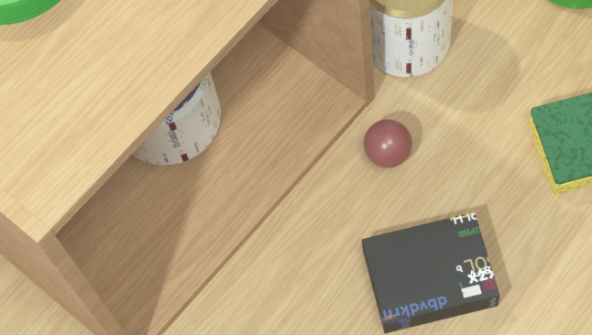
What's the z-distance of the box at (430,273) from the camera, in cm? 103.0 cm.
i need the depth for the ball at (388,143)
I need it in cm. 106.3 cm.
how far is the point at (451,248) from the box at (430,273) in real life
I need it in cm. 2.6 cm.
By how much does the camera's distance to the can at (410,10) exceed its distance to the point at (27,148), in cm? 22.3 cm.
